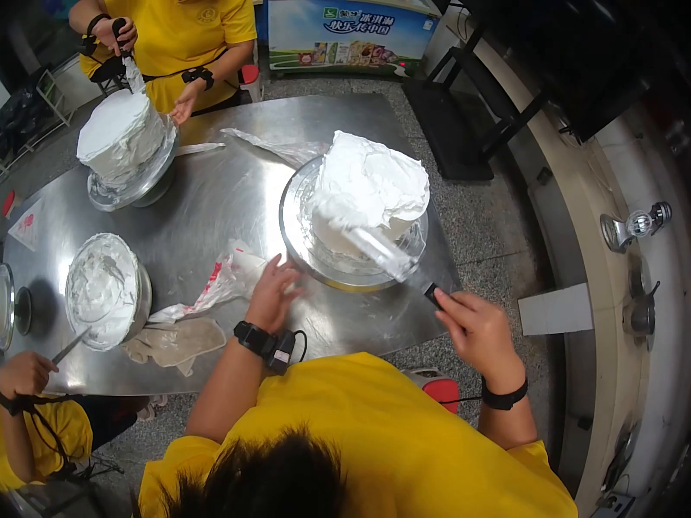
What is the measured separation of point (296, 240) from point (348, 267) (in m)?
0.10

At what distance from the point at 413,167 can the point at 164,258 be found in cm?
58.2

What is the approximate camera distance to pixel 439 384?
3.430 feet

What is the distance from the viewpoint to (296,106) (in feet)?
2.32

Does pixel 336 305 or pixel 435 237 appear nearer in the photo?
pixel 336 305

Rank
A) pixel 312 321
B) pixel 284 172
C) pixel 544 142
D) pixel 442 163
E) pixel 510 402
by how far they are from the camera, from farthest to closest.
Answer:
pixel 442 163 → pixel 544 142 → pixel 284 172 → pixel 312 321 → pixel 510 402

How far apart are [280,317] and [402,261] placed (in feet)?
0.69

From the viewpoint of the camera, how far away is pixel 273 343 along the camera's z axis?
15.08 inches

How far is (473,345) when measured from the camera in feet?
0.85

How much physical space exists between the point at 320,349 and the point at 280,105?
69.6 centimetres

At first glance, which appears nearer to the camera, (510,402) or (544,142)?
(510,402)

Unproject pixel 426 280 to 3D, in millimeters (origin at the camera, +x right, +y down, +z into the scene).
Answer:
(193, 50, 612)

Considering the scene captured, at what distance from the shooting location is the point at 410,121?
5.598ft

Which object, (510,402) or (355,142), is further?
(355,142)

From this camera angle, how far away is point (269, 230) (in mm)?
603

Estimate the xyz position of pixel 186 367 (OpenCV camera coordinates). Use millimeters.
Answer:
(-348, 240, 473)

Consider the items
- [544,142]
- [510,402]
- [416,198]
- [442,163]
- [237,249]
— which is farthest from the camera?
[442,163]

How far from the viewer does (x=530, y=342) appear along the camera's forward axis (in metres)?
1.39

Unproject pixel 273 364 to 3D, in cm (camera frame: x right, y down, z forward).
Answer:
(-10.5, 15.7, 36.3)

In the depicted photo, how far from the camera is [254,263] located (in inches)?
20.25

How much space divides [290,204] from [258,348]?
262 millimetres

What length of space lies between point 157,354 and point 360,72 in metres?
2.08

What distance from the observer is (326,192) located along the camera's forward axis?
368 millimetres
